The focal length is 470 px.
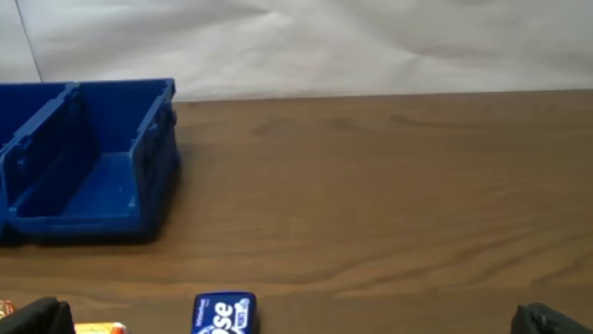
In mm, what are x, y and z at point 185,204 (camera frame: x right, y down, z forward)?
(-99, 33, 423)

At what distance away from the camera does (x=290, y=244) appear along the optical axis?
37.5 centimetres

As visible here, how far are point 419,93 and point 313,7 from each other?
18.8 cm

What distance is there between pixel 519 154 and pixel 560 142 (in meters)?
0.062

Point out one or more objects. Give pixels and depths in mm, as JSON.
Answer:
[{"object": "tray", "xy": [98, 177], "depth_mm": 458}]

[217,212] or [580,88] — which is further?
[580,88]

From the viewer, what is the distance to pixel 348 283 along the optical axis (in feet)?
1.113

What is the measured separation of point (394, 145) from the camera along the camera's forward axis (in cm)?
51.4

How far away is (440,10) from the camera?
1.889ft

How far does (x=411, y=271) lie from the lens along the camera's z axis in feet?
1.144

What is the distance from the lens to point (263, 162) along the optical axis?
0.487 metres

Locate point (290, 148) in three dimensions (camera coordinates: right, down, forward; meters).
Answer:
(-0.006, -0.020, 0.510)

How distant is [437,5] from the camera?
0.572 m

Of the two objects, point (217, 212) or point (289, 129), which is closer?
point (217, 212)

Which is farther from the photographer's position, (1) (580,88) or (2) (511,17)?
(1) (580,88)

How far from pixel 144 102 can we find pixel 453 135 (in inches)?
13.27

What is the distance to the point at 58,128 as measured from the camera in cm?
40.9

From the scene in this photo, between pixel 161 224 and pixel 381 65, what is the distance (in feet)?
1.175
